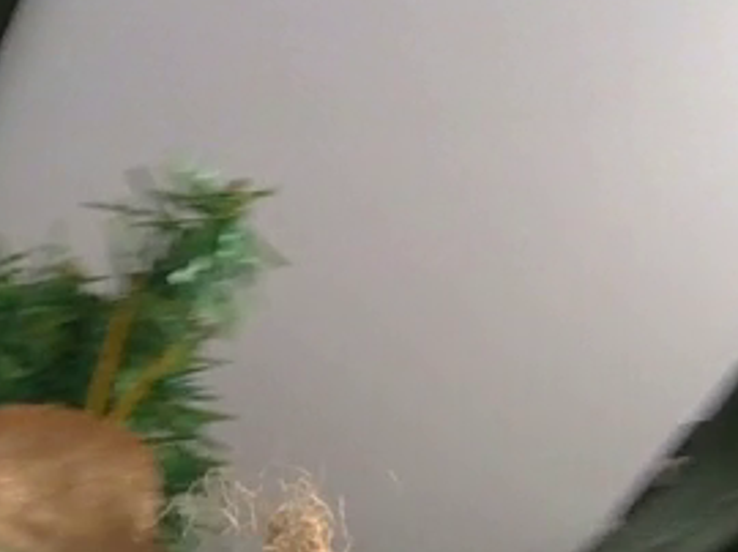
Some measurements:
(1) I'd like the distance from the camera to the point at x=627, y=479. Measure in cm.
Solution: 81.1 cm
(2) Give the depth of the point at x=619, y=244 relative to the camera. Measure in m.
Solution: 0.811 m
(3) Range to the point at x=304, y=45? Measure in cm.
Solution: 88.0 cm
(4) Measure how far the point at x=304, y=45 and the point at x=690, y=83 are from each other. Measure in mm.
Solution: 298 mm
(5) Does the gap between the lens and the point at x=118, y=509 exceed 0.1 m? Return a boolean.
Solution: true
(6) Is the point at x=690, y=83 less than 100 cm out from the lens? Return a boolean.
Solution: true
